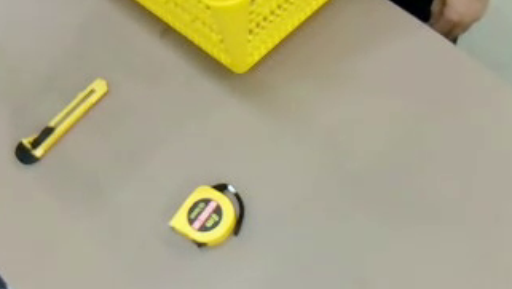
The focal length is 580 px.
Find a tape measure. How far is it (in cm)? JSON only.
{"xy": [206, 219], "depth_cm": 61.0}
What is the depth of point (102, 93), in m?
0.699
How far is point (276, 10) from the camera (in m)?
0.628
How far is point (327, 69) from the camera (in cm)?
69.7
